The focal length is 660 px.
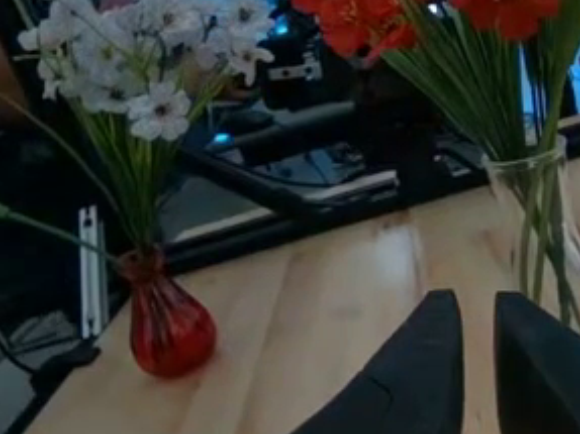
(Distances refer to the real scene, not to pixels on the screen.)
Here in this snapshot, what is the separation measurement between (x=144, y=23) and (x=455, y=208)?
0.388 m

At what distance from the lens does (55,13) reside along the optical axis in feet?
1.437

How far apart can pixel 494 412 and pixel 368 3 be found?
23.8cm

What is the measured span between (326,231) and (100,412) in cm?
31.8

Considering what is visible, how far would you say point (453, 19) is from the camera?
0.271 metres

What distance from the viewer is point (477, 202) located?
67.9cm

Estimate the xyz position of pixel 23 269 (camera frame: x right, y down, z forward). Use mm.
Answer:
(-326, 65, 900)

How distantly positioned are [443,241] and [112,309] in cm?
37.1

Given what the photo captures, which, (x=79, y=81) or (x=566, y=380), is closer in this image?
(x=566, y=380)

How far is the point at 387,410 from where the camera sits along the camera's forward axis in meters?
0.066

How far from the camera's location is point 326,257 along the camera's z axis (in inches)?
27.13

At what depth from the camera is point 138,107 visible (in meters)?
0.406

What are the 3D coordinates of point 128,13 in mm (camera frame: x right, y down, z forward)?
(-98, -127, 431)

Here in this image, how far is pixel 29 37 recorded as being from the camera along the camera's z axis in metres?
0.442

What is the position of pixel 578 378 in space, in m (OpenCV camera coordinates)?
(0.032, 0.018, 0.069)

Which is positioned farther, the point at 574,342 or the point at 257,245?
the point at 257,245

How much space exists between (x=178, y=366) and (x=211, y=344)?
1.22 inches

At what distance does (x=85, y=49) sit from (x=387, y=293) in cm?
29.3

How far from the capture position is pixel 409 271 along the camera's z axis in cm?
58.2

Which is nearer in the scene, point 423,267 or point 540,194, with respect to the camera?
point 540,194

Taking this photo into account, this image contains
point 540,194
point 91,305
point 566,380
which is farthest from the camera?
point 91,305

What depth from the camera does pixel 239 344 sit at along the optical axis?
1.877ft

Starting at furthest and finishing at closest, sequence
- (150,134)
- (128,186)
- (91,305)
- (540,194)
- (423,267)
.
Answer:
(91,305)
(423,267)
(128,186)
(150,134)
(540,194)
